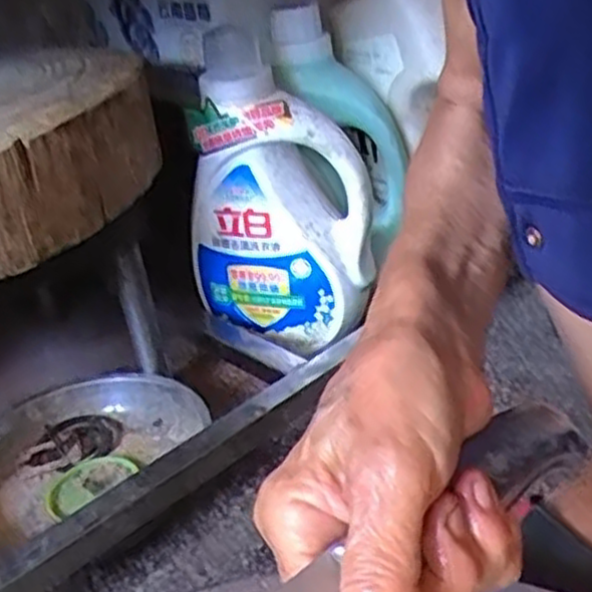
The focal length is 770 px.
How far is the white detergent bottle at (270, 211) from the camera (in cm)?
68.4
